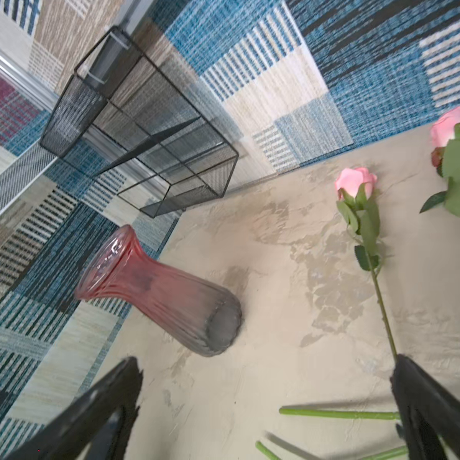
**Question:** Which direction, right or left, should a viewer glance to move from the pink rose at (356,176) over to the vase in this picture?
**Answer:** left

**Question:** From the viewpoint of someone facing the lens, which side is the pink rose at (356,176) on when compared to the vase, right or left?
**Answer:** left

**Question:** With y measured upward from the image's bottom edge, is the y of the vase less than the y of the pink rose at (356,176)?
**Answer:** yes

